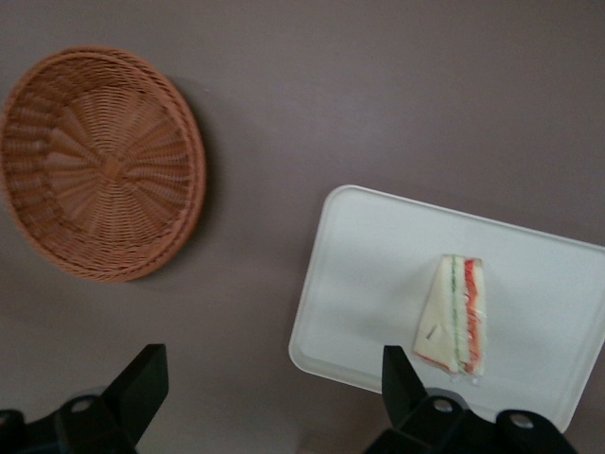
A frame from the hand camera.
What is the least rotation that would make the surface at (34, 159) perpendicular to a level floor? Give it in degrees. 39 deg.
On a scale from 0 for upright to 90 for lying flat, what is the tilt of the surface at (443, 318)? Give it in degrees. 25 deg.
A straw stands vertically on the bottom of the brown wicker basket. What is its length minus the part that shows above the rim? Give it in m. 0.048m.
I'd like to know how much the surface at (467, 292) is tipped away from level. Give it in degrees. 44 deg.
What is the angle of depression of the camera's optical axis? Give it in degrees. 79 deg.
